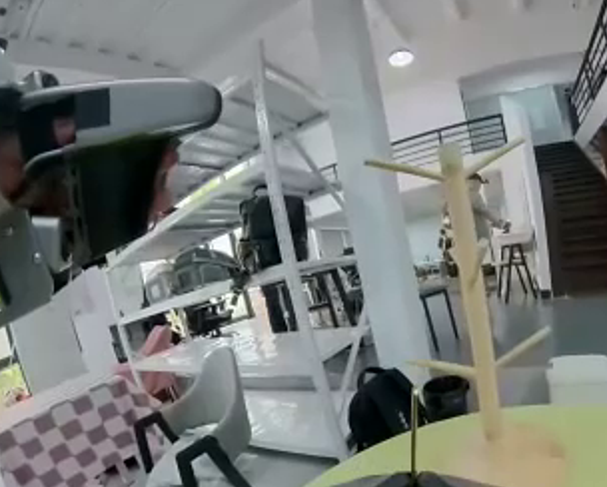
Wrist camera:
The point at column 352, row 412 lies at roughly 116 cm from the camera.
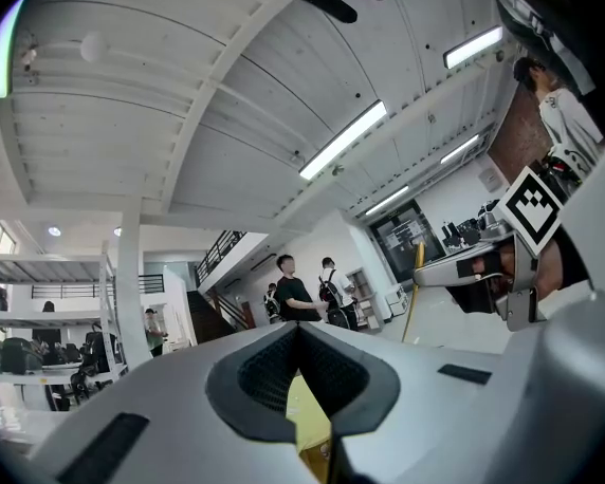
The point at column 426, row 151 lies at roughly 283 cm from the camera.
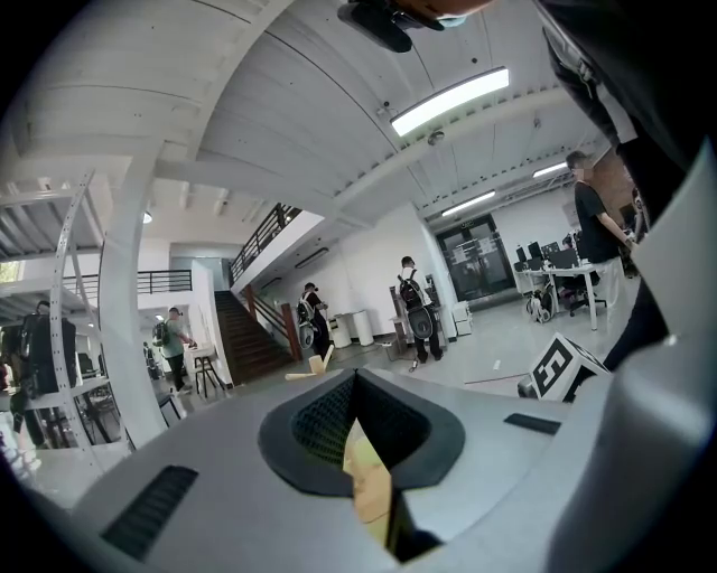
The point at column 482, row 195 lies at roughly 256 cm from the camera.
